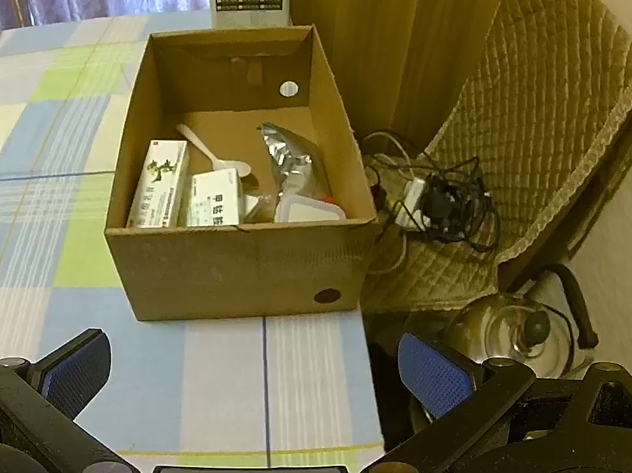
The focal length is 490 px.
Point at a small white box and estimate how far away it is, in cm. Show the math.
Pixel: (161, 181)
Edge pixels: (139, 180), (183, 189)
Size in pixels = sqrt((183 - 139)^2 + (189 - 180)^2) = 45 px
Real size ≈ 4.5 cm
Distance from the camera = focal length * real size / size in pixels = 490 * 4.5 / 45 = 49.0 cm
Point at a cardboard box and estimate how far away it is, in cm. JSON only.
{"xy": [216, 81], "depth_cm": 64.0}
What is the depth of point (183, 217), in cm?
47.3
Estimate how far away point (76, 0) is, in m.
1.658
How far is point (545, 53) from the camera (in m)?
0.690
